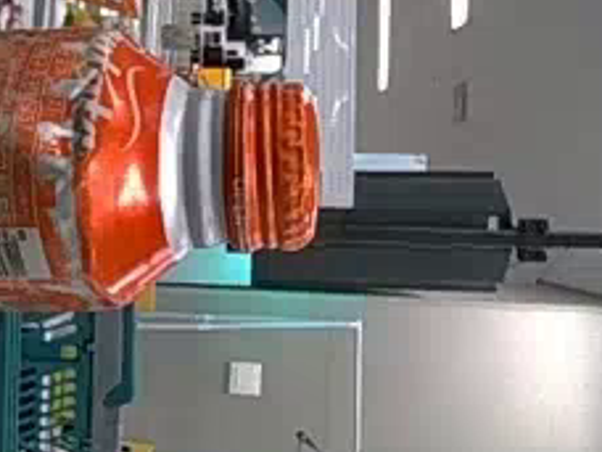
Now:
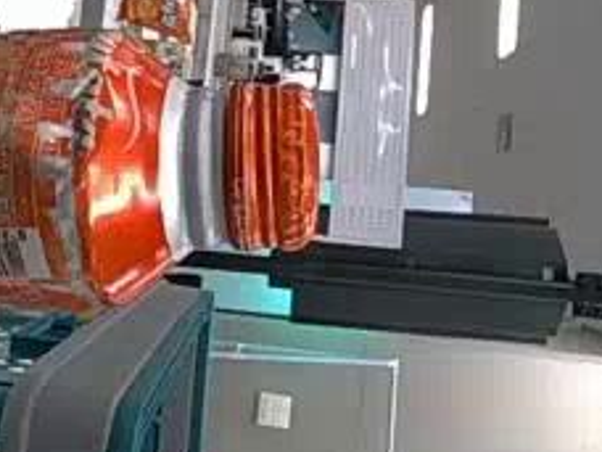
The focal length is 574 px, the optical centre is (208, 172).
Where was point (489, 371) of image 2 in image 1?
[448, 326]
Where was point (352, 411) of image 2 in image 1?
[320, 373]
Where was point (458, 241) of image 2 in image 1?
[407, 198]
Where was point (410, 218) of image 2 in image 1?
[363, 178]
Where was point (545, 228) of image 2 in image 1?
[489, 180]
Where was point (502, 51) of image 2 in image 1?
[455, 22]
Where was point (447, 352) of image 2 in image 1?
[408, 311]
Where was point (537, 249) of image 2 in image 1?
[482, 201]
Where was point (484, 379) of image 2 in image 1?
[444, 334]
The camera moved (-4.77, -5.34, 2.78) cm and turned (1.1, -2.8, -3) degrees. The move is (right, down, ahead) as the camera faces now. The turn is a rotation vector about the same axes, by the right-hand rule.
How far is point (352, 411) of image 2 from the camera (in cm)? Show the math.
In image 1: (320, 373)
Lens distortion: small
Without the rotation = (320, 373) rotated by (-1.1, 2.8, 3) degrees = (339, 394)
Shift in y = 394 - 411 = -17 px
Pixels from centre = 394 - 172 = 222 px
Depth = (focal length * move down - pixels from centre * move ahead) / shift = (574 * (-5.34) - 222 * 2.78) / (-17) = (-3065.16 - 617.16) / (-17) = -3682.32 / (-17) = 216.6 cm
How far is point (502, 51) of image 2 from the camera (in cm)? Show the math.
In image 1: (455, 22)
Lens distortion: small
Without the rotation = (455, 22) rotated by (-1.1, 2.8, 3) degrees = (495, 44)
Shift in x = 495 - 502 = -7 px, too small to triangulate
Depth ~ 421.4 cm
